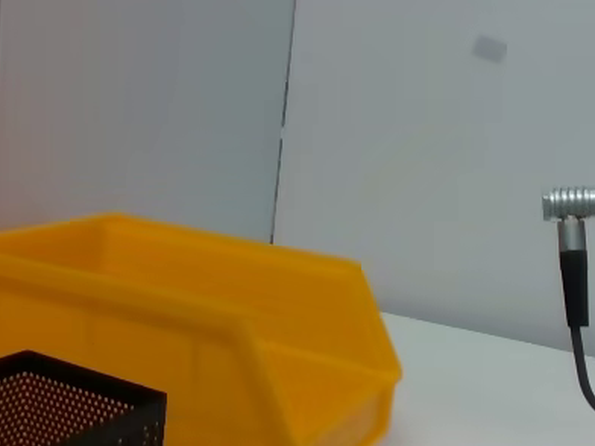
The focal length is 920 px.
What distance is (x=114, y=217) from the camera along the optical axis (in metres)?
0.618

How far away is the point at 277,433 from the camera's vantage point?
0.431 meters

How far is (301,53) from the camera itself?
0.923 m

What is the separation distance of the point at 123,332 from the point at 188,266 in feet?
0.435

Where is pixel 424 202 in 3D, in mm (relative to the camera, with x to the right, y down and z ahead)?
(124, -20, 901)

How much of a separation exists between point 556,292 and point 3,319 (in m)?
0.541

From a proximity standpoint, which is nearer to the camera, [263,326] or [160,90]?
[263,326]

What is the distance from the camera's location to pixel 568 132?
2.760 ft

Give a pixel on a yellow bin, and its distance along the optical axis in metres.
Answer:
(210,349), 0.441 metres

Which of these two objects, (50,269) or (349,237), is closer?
(50,269)

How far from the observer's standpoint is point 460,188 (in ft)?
2.905

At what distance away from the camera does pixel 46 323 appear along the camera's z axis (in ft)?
1.593

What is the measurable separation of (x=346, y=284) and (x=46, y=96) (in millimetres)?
234

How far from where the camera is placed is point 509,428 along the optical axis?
64.2cm

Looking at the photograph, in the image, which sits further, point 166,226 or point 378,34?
point 378,34

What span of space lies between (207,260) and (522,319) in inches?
16.05

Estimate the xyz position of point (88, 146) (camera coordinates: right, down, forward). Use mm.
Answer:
(-146, -54, 658)

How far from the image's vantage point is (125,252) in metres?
0.612
